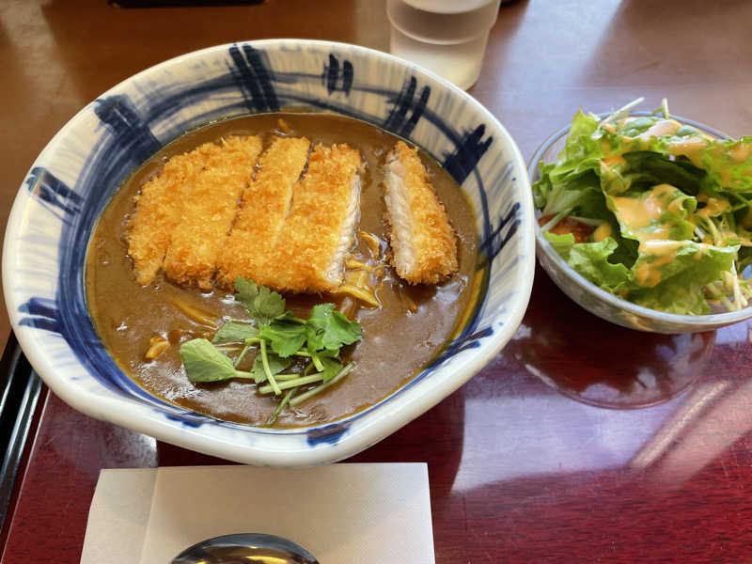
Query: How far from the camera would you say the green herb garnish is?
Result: 263 millimetres
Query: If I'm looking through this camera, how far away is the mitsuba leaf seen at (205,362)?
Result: 262 millimetres
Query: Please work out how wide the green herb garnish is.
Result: 72 millimetres
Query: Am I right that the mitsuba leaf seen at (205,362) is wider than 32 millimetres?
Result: No
